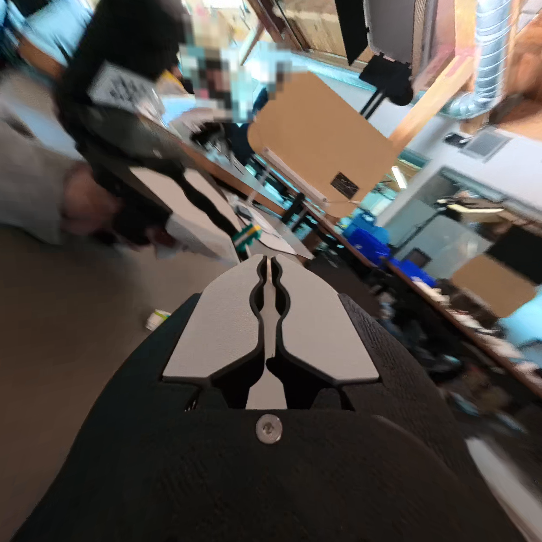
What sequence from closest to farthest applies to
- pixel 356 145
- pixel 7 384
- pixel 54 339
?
1. pixel 7 384
2. pixel 54 339
3. pixel 356 145

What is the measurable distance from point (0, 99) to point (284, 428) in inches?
19.66

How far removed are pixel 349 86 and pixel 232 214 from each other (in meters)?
5.335

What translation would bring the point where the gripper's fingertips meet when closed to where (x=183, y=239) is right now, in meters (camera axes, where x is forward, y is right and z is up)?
(0.009, -0.059, 0.013)

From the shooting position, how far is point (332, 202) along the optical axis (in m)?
0.586

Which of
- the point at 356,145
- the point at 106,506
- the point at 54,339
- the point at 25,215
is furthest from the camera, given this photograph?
the point at 356,145

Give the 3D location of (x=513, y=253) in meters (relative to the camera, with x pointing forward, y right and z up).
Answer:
(1.210, 1.291, 0.094)

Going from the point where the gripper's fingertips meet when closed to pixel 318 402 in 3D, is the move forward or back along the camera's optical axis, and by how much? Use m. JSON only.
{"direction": "back", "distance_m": 0.087}

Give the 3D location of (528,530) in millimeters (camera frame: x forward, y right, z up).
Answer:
(324, 367, -369)

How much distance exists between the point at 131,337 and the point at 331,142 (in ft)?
1.994

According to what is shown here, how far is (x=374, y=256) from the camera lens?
6.023 ft

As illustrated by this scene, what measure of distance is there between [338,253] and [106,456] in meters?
2.042

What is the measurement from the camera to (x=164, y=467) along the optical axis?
4.4cm

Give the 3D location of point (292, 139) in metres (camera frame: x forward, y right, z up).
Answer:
(0.574, 0.053, 0.331)

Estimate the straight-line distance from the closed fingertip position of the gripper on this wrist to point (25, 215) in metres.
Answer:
0.180

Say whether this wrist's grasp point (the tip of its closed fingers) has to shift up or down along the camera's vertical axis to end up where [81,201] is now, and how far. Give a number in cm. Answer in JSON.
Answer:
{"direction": "up", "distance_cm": 4.2}

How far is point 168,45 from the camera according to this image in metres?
0.146

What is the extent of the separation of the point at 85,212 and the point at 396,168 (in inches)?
191.36

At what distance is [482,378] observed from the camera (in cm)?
269.2

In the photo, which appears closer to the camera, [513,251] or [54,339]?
[54,339]

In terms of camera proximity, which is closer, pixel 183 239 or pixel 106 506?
pixel 106 506

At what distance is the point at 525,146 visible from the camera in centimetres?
289.4

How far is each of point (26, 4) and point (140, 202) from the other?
1.419 metres

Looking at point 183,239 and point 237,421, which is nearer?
point 237,421

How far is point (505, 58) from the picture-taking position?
77.23 inches

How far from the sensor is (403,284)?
162.0 cm

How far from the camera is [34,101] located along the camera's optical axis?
34.6cm
